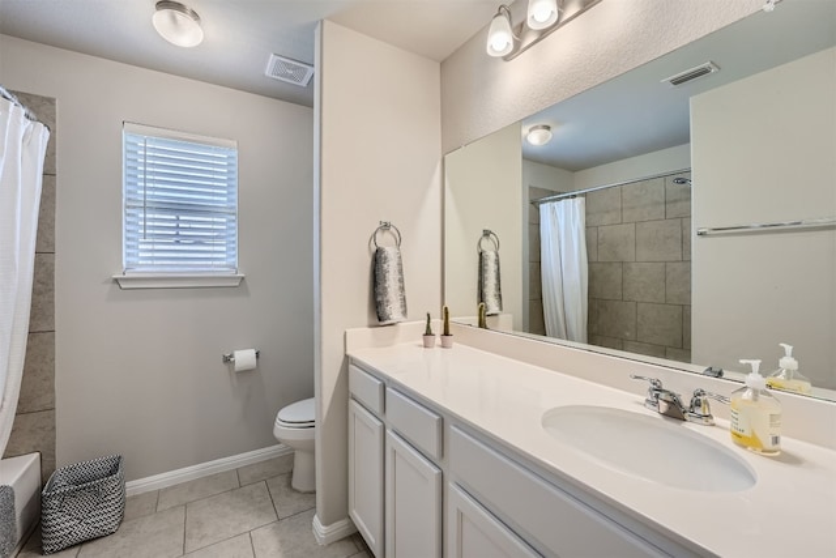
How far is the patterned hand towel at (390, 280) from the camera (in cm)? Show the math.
Opposite edges: (385, 246), (392, 323)
Real size ≈ 38.4 cm
Size in pixels = √((392 − 385)² + (323 − 246)²) = 77 px
Focal length ≈ 350 px
Distance from the camera = focal length × real size ÷ size in pixels = 350 × 38.4 ÷ 77 = 174.5 cm
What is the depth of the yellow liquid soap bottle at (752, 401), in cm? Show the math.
Opposite edges: (755, 359), (754, 452)
Real size ≈ 21.1 cm
Size in pixels = √((755 − 754)² + (452 − 359)²) = 93 px
Distance from the camera = focal length × real size ÷ size in pixels = 350 × 21.1 ÷ 93 = 79.4 cm
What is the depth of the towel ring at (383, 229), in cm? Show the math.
Opposite edges: (370, 238), (401, 238)
Real size ≈ 16.6 cm
Size in pixels = 401 − 370 = 31 px
Distance from the camera = focal length × real size ÷ size in pixels = 350 × 16.6 ÷ 31 = 187.4 cm
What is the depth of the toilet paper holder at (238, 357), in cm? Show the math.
Opposite edges: (222, 358), (258, 358)
Real size ≈ 22.9 cm
Size in pixels = 258 − 222 = 36 px
Distance from the camera = focal length × real size ÷ size in pixels = 350 × 22.9 ÷ 36 = 222.6 cm
